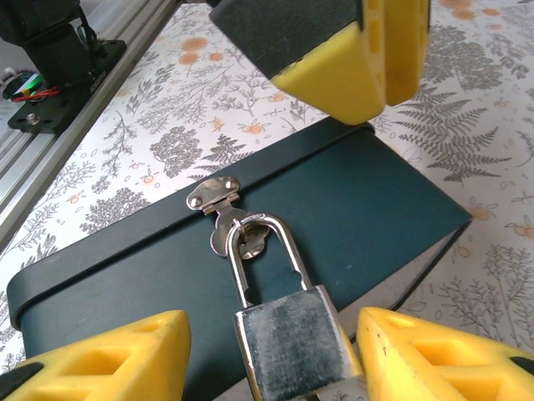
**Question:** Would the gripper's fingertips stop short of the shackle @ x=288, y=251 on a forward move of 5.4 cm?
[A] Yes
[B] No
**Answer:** B

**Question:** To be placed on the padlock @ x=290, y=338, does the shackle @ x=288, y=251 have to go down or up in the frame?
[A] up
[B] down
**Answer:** B

